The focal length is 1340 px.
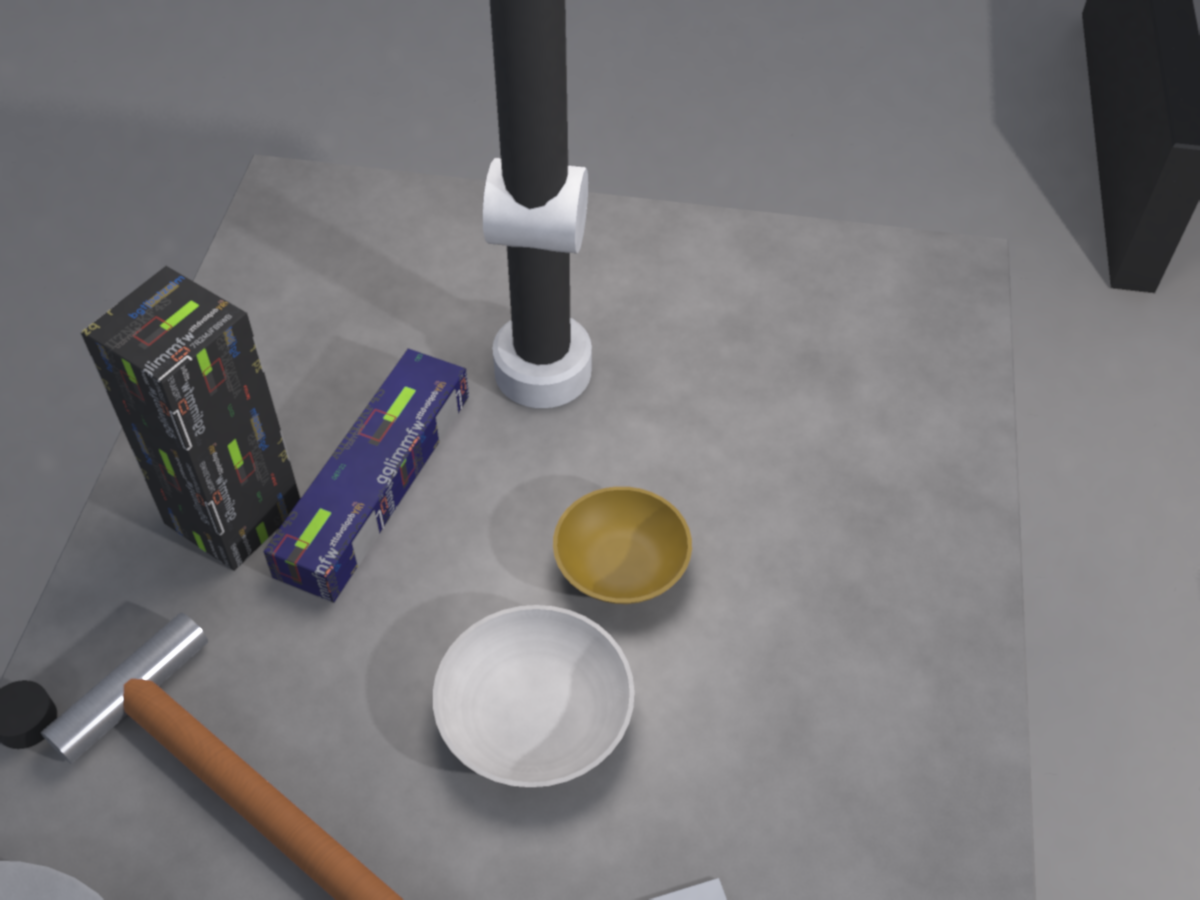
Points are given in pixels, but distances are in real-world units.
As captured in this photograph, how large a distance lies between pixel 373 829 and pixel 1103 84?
2.030m

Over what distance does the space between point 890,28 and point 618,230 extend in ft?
5.367

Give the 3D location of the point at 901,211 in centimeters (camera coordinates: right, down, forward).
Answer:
(50.3, -39.8, 223.9)

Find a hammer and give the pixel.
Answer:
(208, 758)

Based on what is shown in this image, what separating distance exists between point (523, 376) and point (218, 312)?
0.257 meters

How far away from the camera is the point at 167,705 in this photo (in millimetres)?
834

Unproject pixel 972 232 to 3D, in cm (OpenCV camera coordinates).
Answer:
(61.3, -35.8, 220.9)

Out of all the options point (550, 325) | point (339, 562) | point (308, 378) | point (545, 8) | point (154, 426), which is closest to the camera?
point (545, 8)

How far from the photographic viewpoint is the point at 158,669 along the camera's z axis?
0.853 metres

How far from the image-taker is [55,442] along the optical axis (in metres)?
1.926

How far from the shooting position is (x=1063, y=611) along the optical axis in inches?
69.60

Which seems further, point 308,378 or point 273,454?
point 308,378

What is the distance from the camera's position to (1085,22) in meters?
2.537

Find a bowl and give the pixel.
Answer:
[533,696]

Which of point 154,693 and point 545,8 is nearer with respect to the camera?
point 545,8

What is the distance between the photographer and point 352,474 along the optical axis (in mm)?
931

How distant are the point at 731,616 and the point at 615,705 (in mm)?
109

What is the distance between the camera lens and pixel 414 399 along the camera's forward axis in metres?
0.973

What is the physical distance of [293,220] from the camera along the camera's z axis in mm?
1138
